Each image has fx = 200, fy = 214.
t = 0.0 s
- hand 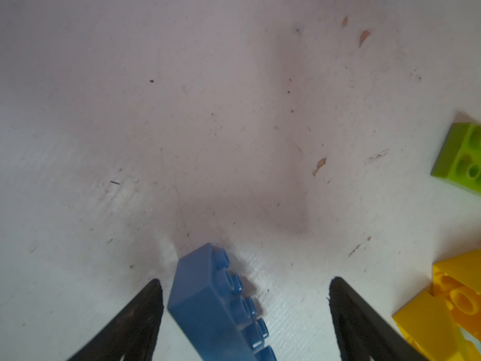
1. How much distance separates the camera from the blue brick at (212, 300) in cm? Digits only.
8.2
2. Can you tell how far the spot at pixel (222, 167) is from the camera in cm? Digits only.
10.2
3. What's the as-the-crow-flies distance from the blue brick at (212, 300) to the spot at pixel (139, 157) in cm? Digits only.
6.7
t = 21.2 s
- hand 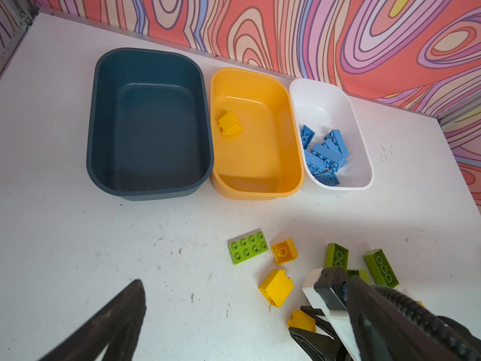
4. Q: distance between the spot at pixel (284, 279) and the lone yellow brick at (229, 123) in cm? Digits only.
27.4
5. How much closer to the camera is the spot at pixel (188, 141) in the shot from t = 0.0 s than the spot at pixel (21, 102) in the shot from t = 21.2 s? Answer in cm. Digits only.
22.9
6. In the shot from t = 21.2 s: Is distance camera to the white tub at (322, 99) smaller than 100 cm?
Yep.
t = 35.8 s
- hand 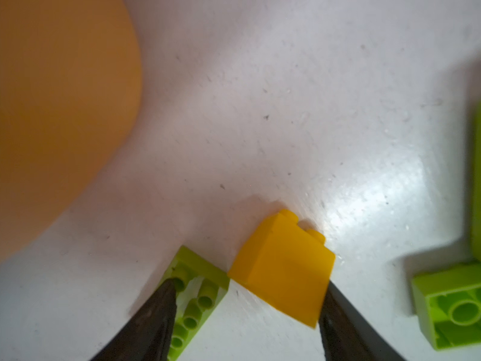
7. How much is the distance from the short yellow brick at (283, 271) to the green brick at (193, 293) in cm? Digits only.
5.2
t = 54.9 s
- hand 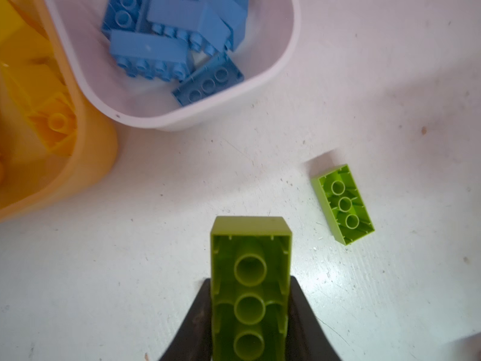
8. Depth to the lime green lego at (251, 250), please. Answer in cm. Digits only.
7.8
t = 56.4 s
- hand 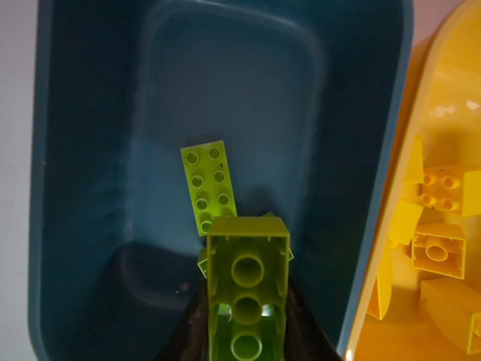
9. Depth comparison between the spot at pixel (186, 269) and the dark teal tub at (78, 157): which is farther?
spot at pixel (186, 269)
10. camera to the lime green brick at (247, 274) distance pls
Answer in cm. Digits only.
8.1
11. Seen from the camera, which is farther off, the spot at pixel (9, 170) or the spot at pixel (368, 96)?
spot at pixel (9, 170)
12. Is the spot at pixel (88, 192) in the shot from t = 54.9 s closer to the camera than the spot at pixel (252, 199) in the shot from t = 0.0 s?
Nope.
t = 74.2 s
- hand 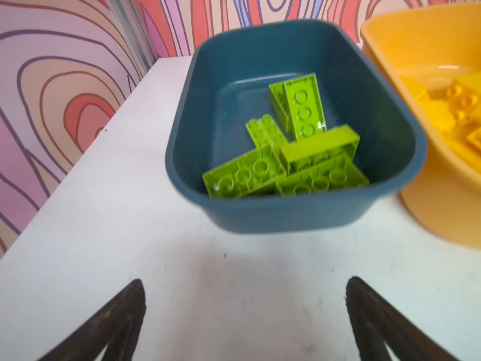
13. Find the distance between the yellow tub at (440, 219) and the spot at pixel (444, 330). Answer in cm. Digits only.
6.1
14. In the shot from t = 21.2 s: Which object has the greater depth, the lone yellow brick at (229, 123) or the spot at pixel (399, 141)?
spot at pixel (399, 141)
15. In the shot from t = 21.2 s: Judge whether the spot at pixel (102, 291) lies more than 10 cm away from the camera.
Yep.
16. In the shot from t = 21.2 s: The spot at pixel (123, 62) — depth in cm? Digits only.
34.7
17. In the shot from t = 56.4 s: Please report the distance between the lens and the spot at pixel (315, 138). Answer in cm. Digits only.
15.7
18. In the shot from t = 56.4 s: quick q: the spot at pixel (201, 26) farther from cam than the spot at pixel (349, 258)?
Yep.
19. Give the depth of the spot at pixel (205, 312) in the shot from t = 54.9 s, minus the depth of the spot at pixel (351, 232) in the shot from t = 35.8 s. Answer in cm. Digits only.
-2.2
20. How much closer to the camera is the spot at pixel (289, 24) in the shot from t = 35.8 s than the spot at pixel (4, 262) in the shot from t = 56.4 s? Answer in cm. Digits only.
8.2
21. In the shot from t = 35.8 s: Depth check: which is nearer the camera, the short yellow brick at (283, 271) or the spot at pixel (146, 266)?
short yellow brick at (283, 271)
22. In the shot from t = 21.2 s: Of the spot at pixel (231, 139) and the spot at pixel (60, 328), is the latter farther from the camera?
Nope.
